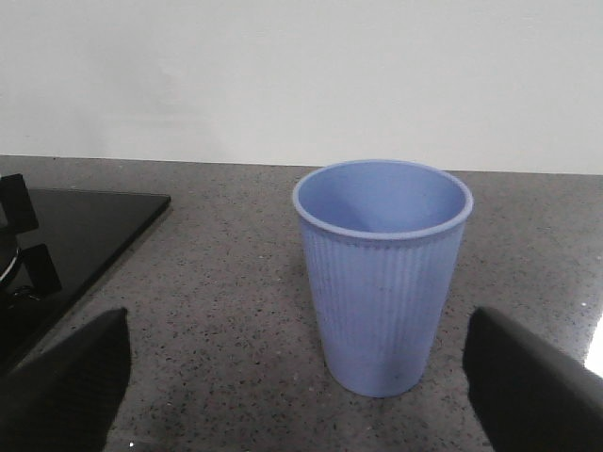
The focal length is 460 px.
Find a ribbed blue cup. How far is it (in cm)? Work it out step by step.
Position in the image: (382, 221)
Endpoints: (332, 374), (394, 160)
Size in pixels = √((394 - 332)² + (374 - 160)²) = 223 px
Real size ≈ 11.9 cm
Distance from the camera = focal length · real size / size in pixels = 460 · 11.9 / 223 = 24.5 cm
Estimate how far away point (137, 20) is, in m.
0.481
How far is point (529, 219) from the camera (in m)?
0.401
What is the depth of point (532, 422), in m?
0.080
